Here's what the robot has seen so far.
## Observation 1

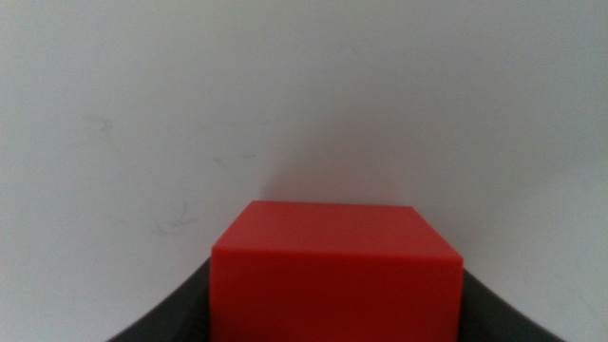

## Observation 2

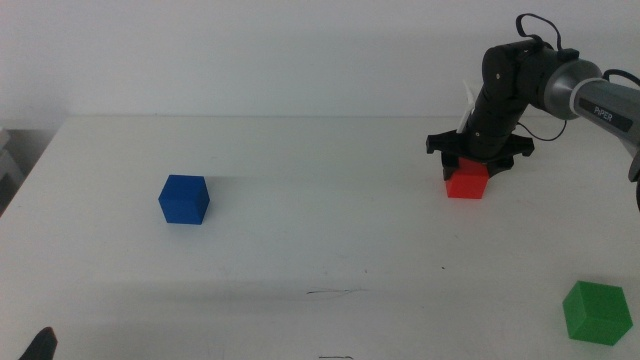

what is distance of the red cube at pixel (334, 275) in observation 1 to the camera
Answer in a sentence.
The red cube at pixel (334, 275) in observation 1 lies at roughly 0.092 m from the camera.
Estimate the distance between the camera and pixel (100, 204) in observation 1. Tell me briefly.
Pixel (100, 204) in observation 1 is at a depth of 0.154 m.
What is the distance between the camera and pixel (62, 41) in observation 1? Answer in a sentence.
By my estimate, pixel (62, 41) in observation 1 is 0.150 m from the camera.
